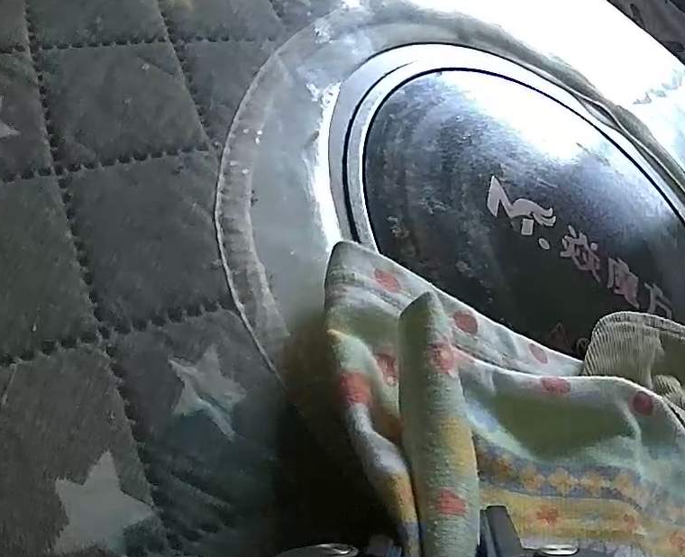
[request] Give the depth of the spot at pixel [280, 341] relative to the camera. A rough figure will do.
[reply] 7 in
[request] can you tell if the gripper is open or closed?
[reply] not for sure, since only bits of it show at the bottom edge and the cloth is in the way.
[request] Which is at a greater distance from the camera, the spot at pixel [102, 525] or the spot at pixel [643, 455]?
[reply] The spot at pixel [643, 455]
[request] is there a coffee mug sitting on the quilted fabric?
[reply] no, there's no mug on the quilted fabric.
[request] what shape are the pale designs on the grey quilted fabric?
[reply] they're shaped like stars.
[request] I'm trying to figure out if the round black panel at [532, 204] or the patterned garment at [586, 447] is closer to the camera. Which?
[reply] The patterned garment
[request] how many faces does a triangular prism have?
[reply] a triangular prism has five faces.
